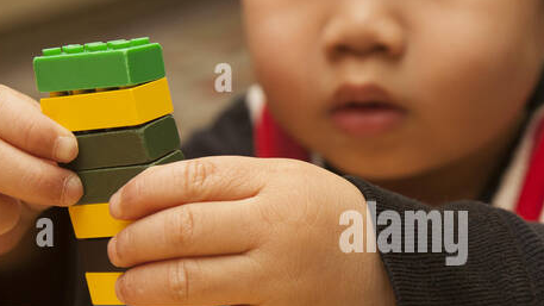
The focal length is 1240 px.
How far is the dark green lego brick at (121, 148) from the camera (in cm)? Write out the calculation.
Endpoints: (74, 162), (180, 139)
Real size ≈ 3.5 cm
Apparent size = √((180 − 74)² + (162 − 139)²) = 108 px
Depth = focal length × real size ÷ apparent size = 1240 × 3.5 ÷ 108 = 40.2 cm
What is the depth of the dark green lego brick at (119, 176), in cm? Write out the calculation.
Endpoints: (79, 174), (182, 156)
Real size ≈ 3.5 cm
Apparent size = √((182 − 79)² + (174 − 156)²) = 105 px
Depth = focal length × real size ÷ apparent size = 1240 × 3.5 ÷ 105 = 41.3 cm
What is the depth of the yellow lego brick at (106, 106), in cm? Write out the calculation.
Endpoints: (42, 112), (170, 92)
Real size ≈ 4.2 cm
Apparent size = √((170 − 42)² + (112 − 92)²) = 130 px
Depth = focal length × real size ÷ apparent size = 1240 × 4.2 ÷ 130 = 40.1 cm
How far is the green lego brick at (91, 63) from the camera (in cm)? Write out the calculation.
Endpoints: (34, 73), (164, 60)
Real size ≈ 4.2 cm
Apparent size = √((164 − 34)² + (73 − 60)²) = 131 px
Depth = focal length × real size ÷ apparent size = 1240 × 4.2 ÷ 131 = 39.8 cm
